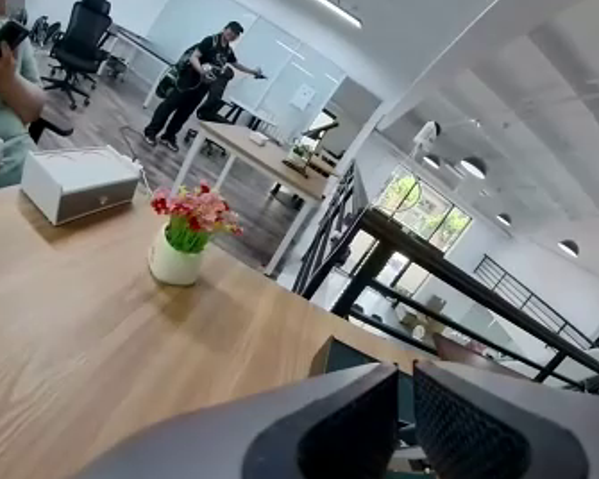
Operator: Do you think the point at [453, 63] or the point at [464, 394] is closer to the camera?
Robot: the point at [464, 394]
Operator: Report the depth value at the point at [168, 177]. Give it in centimeters.
Robot: about 277 centimetres
Operator: The point at [464, 93] and the point at [338, 49]: how much farther off is the second one (centimeters)?
Robot: about 61 centimetres
Operator: The point at [285, 2] is how far from the camera (centimeters)?
Robot: about 445 centimetres
Operator: Report the depth value at the point at [276, 102]. Give it in centimeters.
Robot: about 513 centimetres
Operator: Taking depth into account, what's the distance between the point at [168, 177] and the point at [464, 93] (centimeters)?
Robot: about 495 centimetres
Operator: What's the as-the-crow-flies distance from the point at [276, 102] to the point at [453, 63] (centimeters)?
Robot: about 413 centimetres
Operator: Find the real distance, not the image one, between the point at [464, 394] and the point at [285, 2]. Give it in centimeters.
Robot: about 640 centimetres
